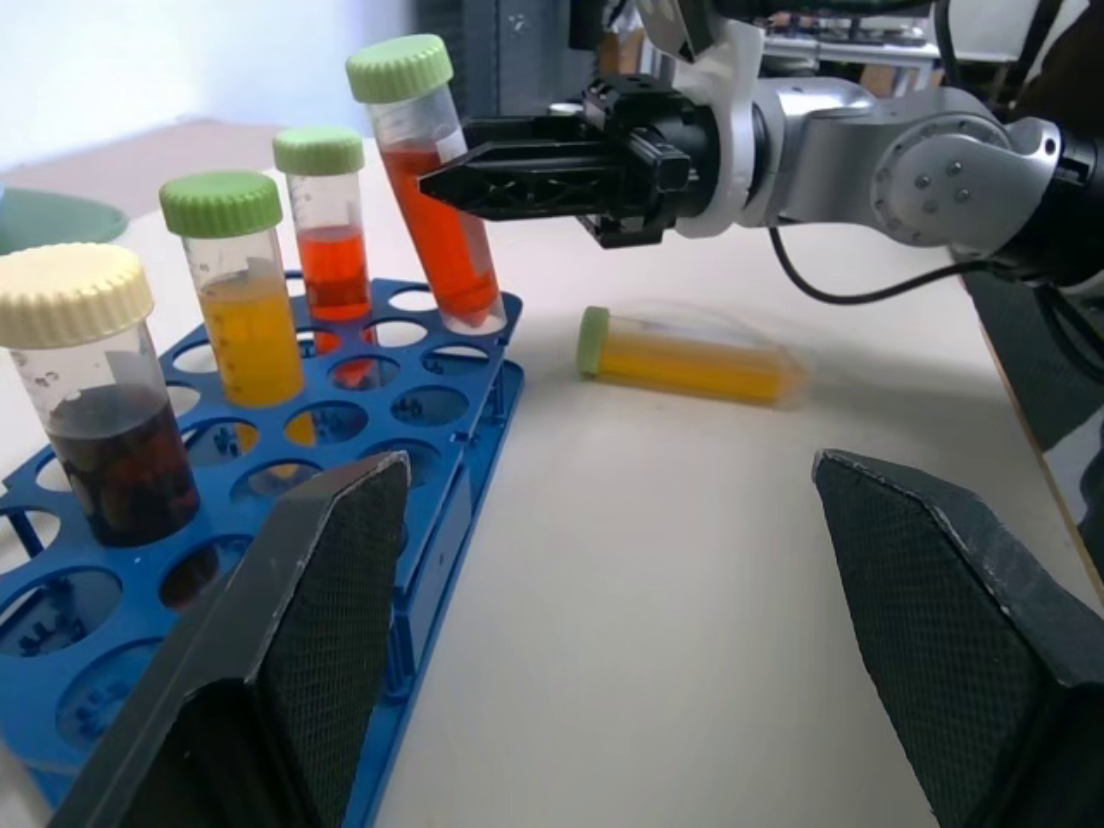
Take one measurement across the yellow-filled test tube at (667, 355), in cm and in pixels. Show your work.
Real size ≈ 12.3 cm
Opposite edges: (578, 339), (802, 379)
Size in pixels = √((802 - 578)² + (379 - 339)²) = 228 px
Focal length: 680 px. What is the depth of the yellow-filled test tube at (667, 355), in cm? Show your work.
Depth = focal length × real size / size in pixels = 680 × 12.3 / 228 = 36.7 cm
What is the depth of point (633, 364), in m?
0.350
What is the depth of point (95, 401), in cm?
16.6
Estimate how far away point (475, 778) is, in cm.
18.5
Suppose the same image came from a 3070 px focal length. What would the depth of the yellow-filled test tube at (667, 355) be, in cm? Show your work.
Depth = focal length × real size / size in pixels = 3070 × 12.3 / 228 = 165.6 cm
